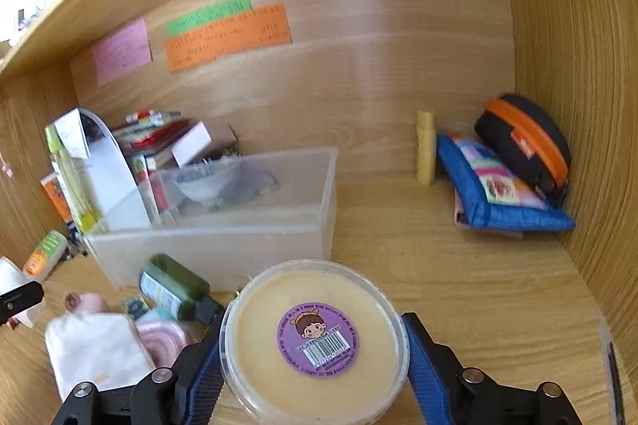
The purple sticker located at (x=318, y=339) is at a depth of 4 in.
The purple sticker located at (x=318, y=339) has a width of 1 in.
